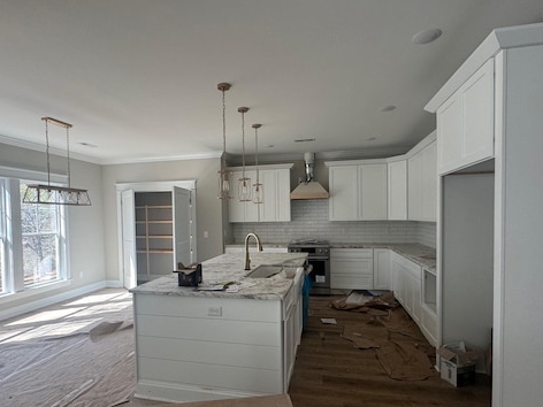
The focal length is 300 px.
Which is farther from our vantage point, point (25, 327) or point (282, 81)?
point (25, 327)

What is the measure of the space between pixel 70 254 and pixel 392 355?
549 cm

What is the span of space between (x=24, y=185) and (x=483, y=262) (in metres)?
6.12

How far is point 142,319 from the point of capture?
2275 mm

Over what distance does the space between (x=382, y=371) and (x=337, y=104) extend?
2793 mm

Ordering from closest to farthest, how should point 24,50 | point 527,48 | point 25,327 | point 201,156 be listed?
point 527,48
point 24,50
point 25,327
point 201,156

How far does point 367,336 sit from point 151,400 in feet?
7.96

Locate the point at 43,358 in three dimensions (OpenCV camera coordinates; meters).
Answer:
(-2.39, 1.62, 2.92)

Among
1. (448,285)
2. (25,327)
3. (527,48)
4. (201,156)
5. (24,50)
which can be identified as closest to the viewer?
(527,48)

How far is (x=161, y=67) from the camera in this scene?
2486 millimetres

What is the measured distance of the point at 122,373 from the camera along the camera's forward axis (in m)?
2.63

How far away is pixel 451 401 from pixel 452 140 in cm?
202

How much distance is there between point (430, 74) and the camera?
9.12 feet

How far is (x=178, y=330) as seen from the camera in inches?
87.6

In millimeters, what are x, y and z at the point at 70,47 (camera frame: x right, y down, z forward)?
(-1436, -1101, 2171)

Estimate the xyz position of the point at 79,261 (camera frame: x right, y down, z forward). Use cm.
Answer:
(-365, 112, 549)

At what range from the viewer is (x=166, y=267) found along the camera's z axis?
6.44 m

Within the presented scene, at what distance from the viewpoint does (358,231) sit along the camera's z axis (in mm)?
5880

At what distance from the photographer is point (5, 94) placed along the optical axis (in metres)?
2.89

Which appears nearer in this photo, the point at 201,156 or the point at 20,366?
the point at 20,366

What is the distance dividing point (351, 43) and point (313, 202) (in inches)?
154

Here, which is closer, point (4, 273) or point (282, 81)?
point (282, 81)

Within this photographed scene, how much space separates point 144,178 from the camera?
6003 mm
